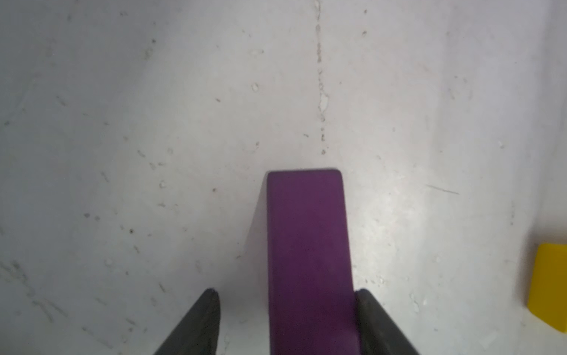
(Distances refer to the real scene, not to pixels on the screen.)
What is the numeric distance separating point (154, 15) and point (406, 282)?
0.457ft

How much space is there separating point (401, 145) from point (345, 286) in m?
0.055

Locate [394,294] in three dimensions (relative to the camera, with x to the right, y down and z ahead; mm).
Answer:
(47, 46, 108)

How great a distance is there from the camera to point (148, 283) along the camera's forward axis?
10.2cm

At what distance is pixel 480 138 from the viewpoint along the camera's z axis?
0.101 meters

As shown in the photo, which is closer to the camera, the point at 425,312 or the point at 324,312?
the point at 324,312

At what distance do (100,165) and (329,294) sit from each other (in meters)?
0.093

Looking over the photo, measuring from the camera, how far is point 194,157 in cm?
9.6

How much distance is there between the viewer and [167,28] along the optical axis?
0.292 feet

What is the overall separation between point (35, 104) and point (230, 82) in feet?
0.227

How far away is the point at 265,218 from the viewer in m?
0.101

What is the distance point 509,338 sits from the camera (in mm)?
114

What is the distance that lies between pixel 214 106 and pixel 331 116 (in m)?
0.045

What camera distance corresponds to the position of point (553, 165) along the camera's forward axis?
4.10 inches

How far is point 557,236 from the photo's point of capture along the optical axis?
4.28 inches

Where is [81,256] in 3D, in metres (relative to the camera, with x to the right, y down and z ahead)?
(-0.076, 0.028, 0.099)

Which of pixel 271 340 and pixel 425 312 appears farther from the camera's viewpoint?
pixel 425 312

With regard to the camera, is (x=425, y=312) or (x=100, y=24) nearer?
(x=100, y=24)

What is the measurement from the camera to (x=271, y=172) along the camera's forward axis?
0.313 feet

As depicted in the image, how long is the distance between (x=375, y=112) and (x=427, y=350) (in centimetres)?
10.0

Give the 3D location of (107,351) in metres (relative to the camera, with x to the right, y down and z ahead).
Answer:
(-0.069, 0.064, 0.105)
